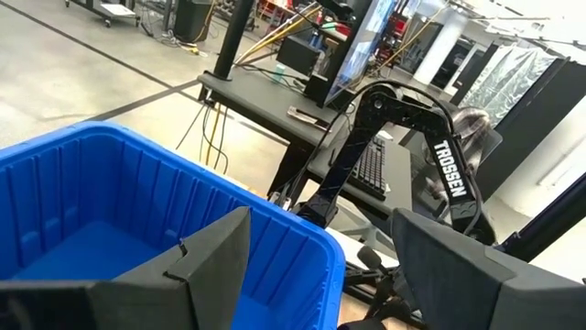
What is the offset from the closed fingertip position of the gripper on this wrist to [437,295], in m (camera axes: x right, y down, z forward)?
(0.028, 0.015, -0.031)

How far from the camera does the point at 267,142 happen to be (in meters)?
2.719

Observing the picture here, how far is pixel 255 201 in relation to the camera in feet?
1.468

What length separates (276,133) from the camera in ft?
2.843

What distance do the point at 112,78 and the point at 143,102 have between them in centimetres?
41.6

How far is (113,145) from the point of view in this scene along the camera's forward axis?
1.484ft

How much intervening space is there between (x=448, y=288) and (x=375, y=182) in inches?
32.86

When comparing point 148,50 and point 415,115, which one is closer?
point 415,115

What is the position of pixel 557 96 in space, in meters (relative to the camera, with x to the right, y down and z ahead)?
(2.470, -0.670, 2.771)

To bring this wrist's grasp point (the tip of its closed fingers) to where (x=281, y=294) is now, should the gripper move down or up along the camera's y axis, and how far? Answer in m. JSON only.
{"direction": "down", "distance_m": 0.193}

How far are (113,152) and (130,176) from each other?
45 millimetres

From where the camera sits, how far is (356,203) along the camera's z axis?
853 millimetres

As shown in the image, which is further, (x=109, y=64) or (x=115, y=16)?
(x=115, y=16)

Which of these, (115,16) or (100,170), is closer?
(100,170)

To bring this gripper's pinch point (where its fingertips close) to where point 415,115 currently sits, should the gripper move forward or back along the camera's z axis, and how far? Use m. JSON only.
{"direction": "forward", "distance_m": 0.340}

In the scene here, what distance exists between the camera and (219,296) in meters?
0.074

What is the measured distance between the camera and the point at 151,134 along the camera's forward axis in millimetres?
2164

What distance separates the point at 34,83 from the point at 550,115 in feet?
14.396

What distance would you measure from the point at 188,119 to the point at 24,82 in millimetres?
1105

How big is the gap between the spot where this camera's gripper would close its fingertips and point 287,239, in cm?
36.0

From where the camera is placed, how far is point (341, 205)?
2.262 m

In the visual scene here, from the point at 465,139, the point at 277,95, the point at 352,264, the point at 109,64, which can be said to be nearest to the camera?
the point at 352,264

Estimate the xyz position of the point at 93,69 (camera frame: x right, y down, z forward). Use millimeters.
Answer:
(-1756, -856, 2554)

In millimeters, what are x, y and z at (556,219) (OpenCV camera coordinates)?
(393, 78, 442)

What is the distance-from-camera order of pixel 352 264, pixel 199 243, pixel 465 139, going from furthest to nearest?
pixel 465 139 > pixel 352 264 > pixel 199 243

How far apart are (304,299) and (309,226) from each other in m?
0.106

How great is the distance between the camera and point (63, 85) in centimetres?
220.3
